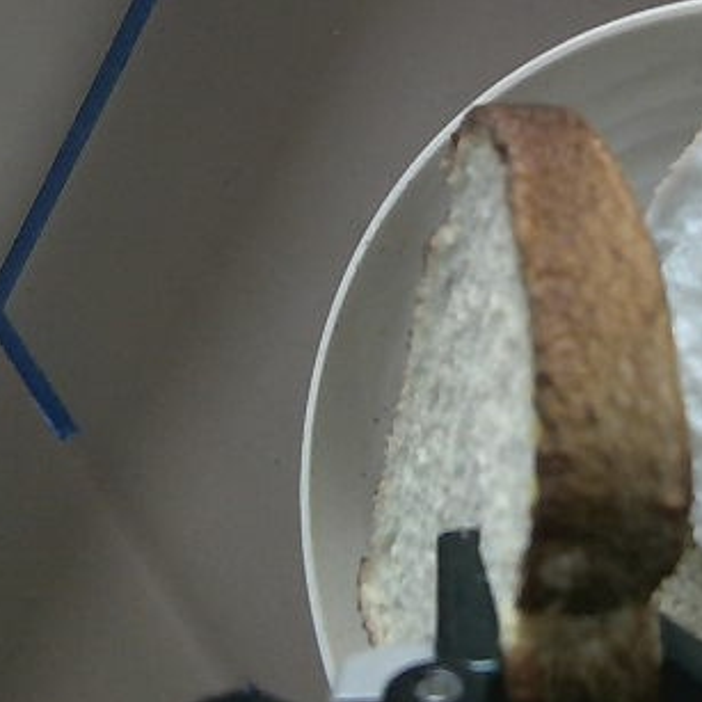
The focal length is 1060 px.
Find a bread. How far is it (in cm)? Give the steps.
Location: (543, 387)
Edge pixels: (505, 653), (598, 140)
Size in pixels = sqrt((598 - 505)^2 + (653 - 140)^2) = 521 px
True size: about 6.0 cm
Depth = focal length * true size / size in pixels = 1060 * 6.0 / 521 = 12.2 cm
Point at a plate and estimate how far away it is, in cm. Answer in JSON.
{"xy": [650, 74], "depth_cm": 21.1}
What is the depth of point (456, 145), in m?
0.151
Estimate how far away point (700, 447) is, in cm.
19.1
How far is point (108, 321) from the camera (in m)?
0.336
